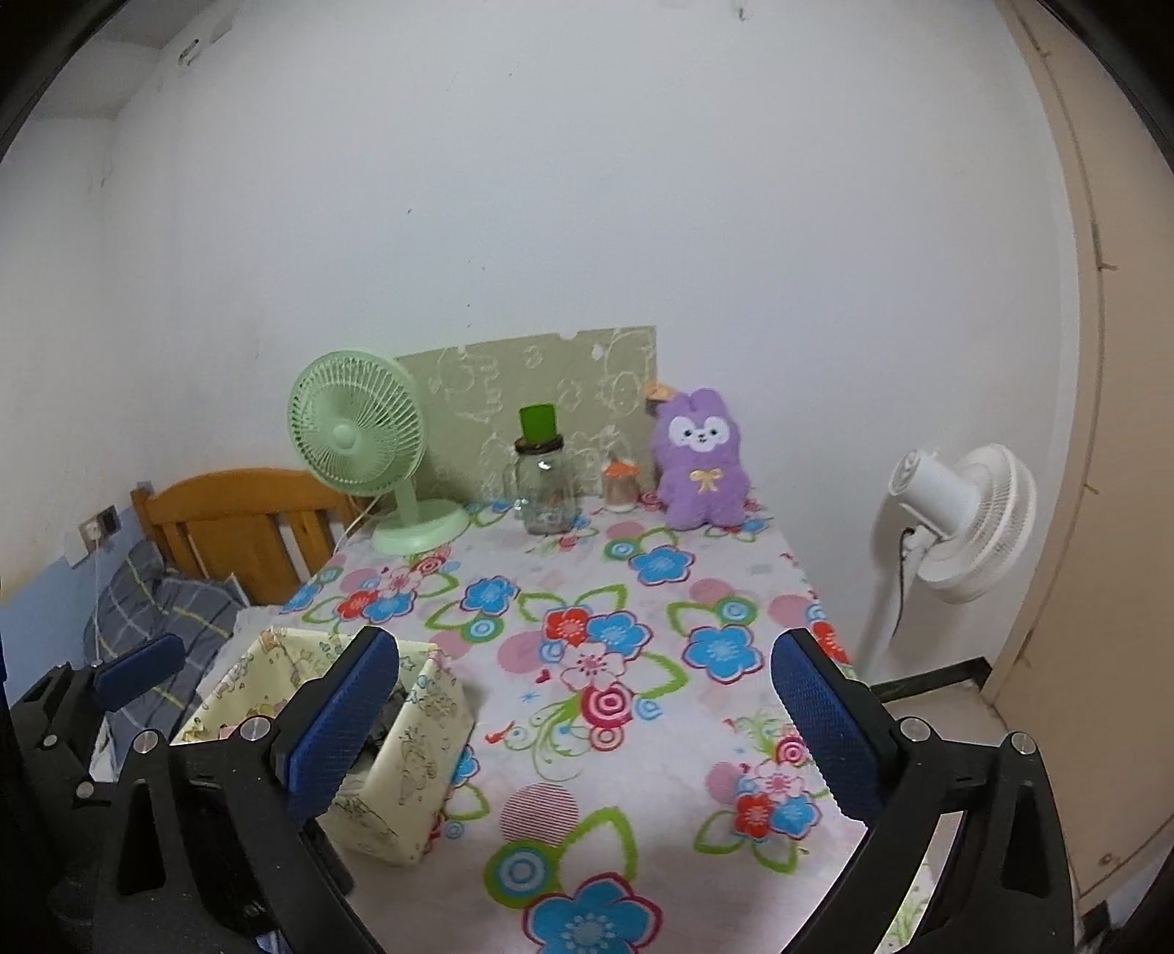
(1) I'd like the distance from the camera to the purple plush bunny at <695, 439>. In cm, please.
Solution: 63.7 centimeters
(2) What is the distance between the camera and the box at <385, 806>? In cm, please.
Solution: 20.7 centimeters
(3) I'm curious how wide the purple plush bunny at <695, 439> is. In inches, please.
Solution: 4.8 inches
